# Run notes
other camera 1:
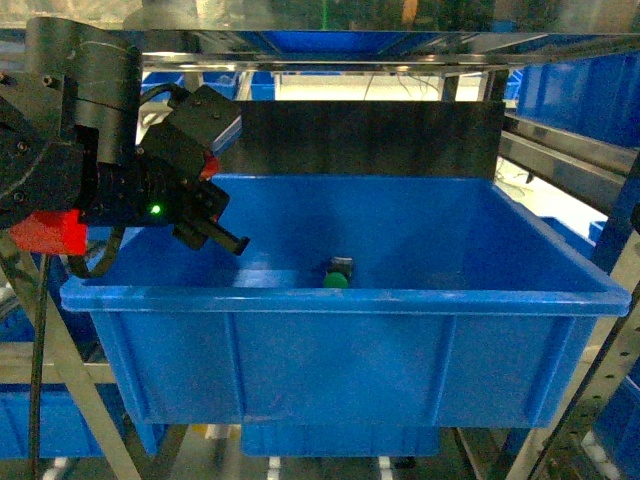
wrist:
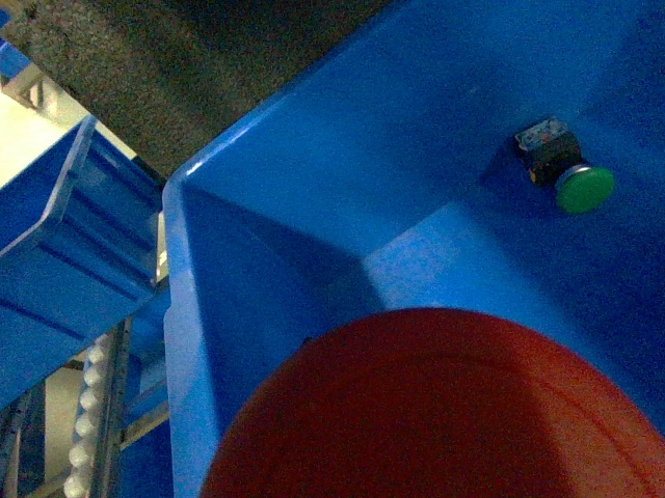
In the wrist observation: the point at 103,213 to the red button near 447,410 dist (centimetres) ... 60.3
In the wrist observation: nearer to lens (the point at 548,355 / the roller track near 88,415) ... point at 548,355
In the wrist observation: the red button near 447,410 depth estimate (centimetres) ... 7.4
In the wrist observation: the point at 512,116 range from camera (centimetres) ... 31.7
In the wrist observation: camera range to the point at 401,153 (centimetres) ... 30.5
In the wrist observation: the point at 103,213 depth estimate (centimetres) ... 56.4
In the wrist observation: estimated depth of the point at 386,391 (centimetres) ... 6.5
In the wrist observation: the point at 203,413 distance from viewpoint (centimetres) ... 14.8
